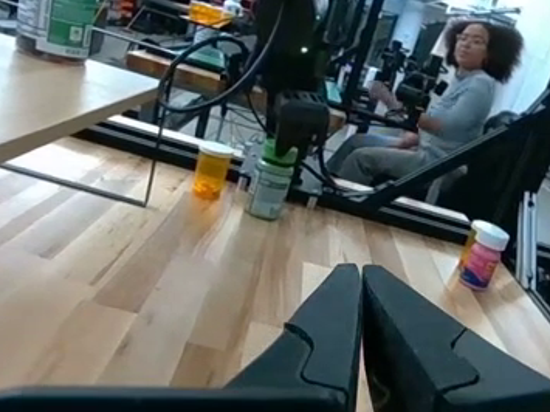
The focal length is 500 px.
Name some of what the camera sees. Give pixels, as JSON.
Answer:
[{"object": "person", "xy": [456, 82]}]

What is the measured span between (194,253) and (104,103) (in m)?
0.191

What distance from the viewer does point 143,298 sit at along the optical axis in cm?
44.6

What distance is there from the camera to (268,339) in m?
0.434

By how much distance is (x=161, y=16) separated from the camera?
4175mm

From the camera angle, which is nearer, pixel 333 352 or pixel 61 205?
pixel 333 352

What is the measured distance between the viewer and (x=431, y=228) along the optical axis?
794 millimetres

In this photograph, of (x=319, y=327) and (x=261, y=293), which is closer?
(x=319, y=327)

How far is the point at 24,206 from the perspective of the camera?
544 mm

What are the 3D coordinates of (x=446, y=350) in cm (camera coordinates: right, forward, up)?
(2.3, 6.5, -1.9)

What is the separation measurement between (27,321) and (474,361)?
0.387 metres

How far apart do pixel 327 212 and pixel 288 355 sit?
2.339 ft

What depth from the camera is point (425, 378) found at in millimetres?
61

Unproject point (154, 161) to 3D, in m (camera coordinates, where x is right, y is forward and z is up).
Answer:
(-0.173, 0.749, 0.064)

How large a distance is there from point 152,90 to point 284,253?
233mm

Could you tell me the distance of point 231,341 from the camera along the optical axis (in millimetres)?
420

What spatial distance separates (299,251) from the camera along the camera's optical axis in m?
0.615

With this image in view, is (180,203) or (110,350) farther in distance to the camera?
(180,203)
